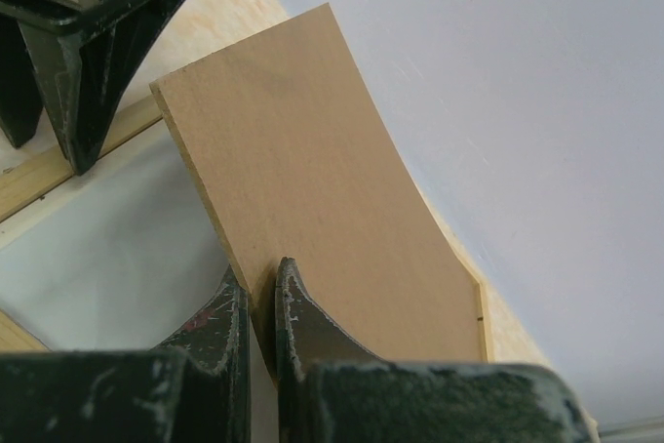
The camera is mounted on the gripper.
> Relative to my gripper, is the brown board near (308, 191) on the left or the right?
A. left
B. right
B
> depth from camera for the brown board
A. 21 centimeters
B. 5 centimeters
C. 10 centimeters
A
